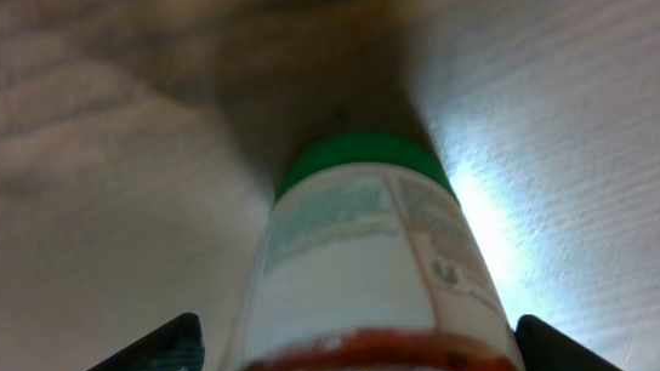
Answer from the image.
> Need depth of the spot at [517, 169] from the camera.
Somewhere near 137 mm.
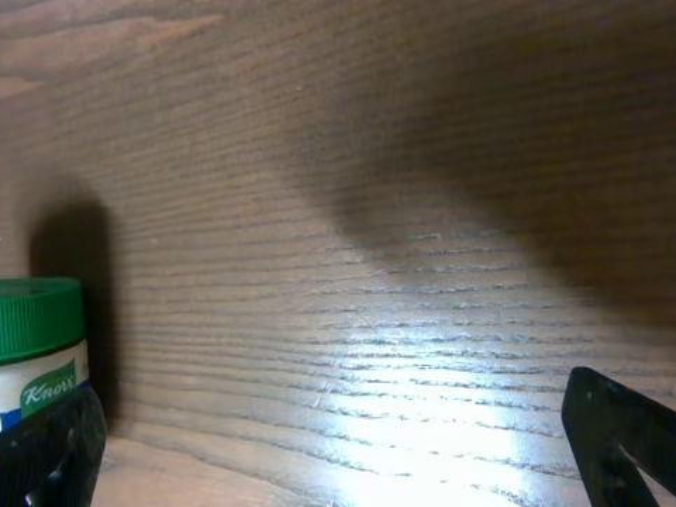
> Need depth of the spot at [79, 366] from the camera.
Somewhere near 188 mm.
